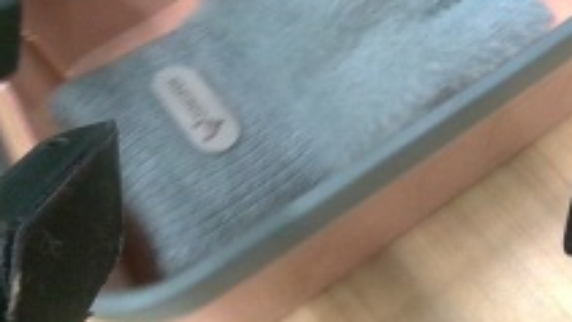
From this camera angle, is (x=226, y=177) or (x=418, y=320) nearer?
(x=226, y=177)

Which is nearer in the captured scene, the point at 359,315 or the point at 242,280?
the point at 242,280

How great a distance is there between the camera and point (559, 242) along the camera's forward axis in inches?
8.69

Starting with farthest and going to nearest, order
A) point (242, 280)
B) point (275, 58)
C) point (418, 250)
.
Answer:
point (418, 250)
point (275, 58)
point (242, 280)

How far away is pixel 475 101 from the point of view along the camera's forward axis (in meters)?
0.156

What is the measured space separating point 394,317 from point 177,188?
9.6 cm

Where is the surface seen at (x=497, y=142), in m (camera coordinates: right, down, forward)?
(0.076, -0.007, 0.211)

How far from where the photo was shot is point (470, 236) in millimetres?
227

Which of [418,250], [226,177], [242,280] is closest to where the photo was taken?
[242,280]

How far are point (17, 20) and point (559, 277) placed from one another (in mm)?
195

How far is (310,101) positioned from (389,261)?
0.239ft

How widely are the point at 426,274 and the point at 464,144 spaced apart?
0.057m

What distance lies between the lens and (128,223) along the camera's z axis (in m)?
0.179

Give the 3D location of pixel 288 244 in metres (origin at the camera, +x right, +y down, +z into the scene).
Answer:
(0.001, 0.021, 0.152)

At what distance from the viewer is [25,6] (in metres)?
0.266

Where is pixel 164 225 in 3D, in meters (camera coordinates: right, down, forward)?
(-0.036, 0.019, 0.174)

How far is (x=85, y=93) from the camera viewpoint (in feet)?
0.621

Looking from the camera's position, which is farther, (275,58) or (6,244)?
(275,58)

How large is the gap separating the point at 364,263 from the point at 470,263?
3.9 cm

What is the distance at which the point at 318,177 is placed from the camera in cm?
18.8

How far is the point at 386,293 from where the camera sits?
0.730 feet

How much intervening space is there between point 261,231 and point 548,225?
131 mm

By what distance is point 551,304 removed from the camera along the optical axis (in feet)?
0.691
